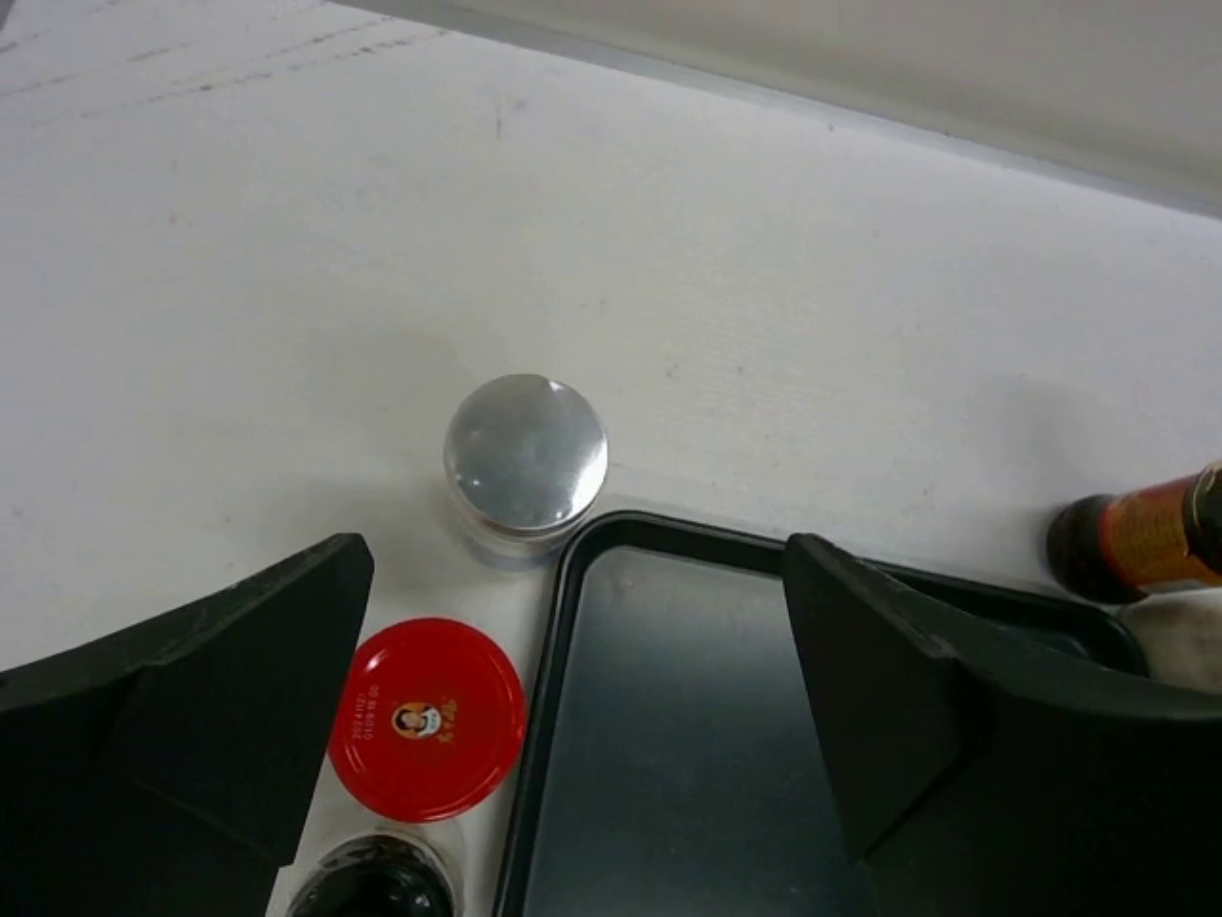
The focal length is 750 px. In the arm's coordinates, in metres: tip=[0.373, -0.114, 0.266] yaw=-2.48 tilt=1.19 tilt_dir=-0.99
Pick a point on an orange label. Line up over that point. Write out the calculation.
Orange label: pixel (1146, 537)
Where the gripper would land: (496, 645)
Error right in the image: about 0.333 m
Error up in the image: about 0.051 m
Image right, in the arm's axes = (cos(yaw), sin(yaw)) = (cos(-2.48), sin(-2.48)) = (-0.789, -0.614)
Image up, in the arm's axes = (-sin(yaw), cos(yaw)) = (0.614, -0.789)
Move = error right * image right + error up * image up = 0.333 * (-0.789, -0.614) + 0.051 * (0.614, -0.789) = (-0.231, -0.245) m
New position = tip + move = (0.373, -0.114) + (-0.231, -0.245) = (0.142, -0.359) m
Distance to move = sqrt((-0.231)^2 + (-0.245)^2) = 0.337 m
Lined up already (within 0.02 m)? 0.337 >= 0.02, so no
